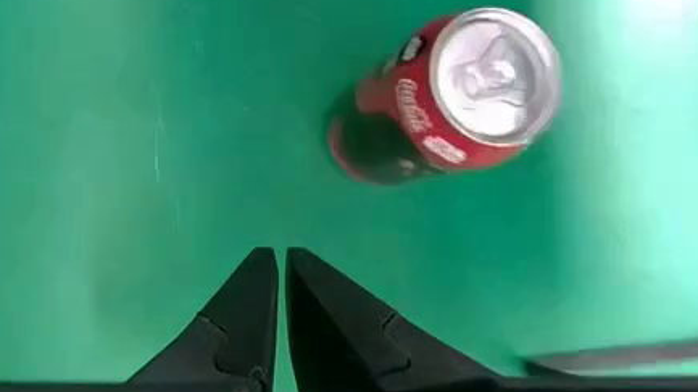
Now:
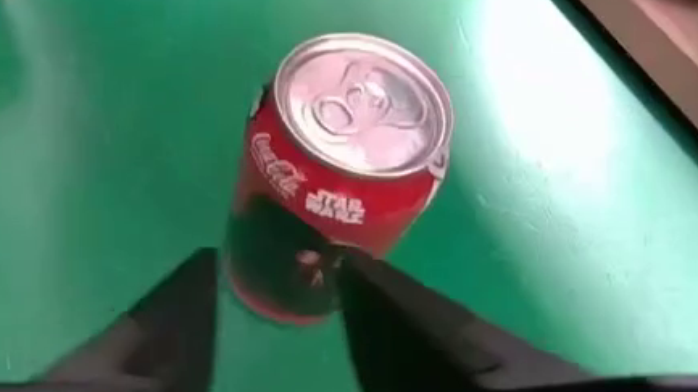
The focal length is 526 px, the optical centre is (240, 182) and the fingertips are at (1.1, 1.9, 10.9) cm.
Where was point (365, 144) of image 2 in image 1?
[482, 113]
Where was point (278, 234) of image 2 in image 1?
[391, 144]
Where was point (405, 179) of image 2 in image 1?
[500, 147]
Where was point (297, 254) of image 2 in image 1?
[399, 159]
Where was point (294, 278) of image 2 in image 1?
[388, 167]
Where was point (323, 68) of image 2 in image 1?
[476, 37]
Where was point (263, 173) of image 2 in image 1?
[399, 107]
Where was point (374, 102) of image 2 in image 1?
[501, 81]
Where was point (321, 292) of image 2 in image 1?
[401, 178]
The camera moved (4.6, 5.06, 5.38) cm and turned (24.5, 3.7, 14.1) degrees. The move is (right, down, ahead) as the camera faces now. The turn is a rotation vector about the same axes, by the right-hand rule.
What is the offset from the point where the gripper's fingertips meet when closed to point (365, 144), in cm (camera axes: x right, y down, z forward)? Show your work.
Same point in image 1: (482, 113)
Lens distortion: small
Without the rotation = (482, 113) rotated by (-24.5, -3.7, -14.1) degrees = (449, 286)
Disparity in y = 286 - 144 = 142 px
Pixels from centre = 286 - 182 = 104 px
Depth = (focal length · move down - pixels from centre · move ahead) / disparity = (526 · 5.06 - 104 · 5.38) / 142 = (2661.56 - 559.52) / 142 = 2102.04 / 142 = 14.8 cm
Right of the camera = (x - centre x) · depth / focal length = (365 - 240) · 14.8 / 526 = 3.5 cm
Down from the camera = (y - centre y) · depth / focal length = (144 - 182) · 14.8 / 526 = -1.1 cm
Offset = (right, down, depth) - fingertips = (3.5, -1.1, 14.8) - (1.1, 1.9, 10.9) = (2.4, -3.0, 3.9) cm
Between the fingers? no
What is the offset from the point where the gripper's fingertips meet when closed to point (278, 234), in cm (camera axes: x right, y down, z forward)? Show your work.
Same point in image 1: (391, 144)
Lens distortion: small
Without the rotation = (391, 144) rotated by (-24.5, -3.7, -14.1) degrees = (375, 339)
Disparity in y = 339 - 234 = 105 px
Pixels from centre = 339 - 182 = 157 px
Depth = (focal length · move down - pixels from centre · move ahead) / disparity = (526 · 5.06 - 157 · 5.38) / 105 = (2661.56 - 844.66) / 105 = 1816.9 / 105 = 17.3 cm
Right of the camera = (x - centre x) · depth / focal length = (278 - 240) · 17.3 / 526 = 1.2 cm
Down from the camera = (y - centre y) · depth / focal length = (234 - 182) · 17.3 / 526 = 1.7 cm
Offset = (right, down, depth) - fingertips = (1.2, 1.7, 17.3) - (1.1, 1.9, 10.9) = (0.1, -0.2, 6.4) cm
Between the fingers? no
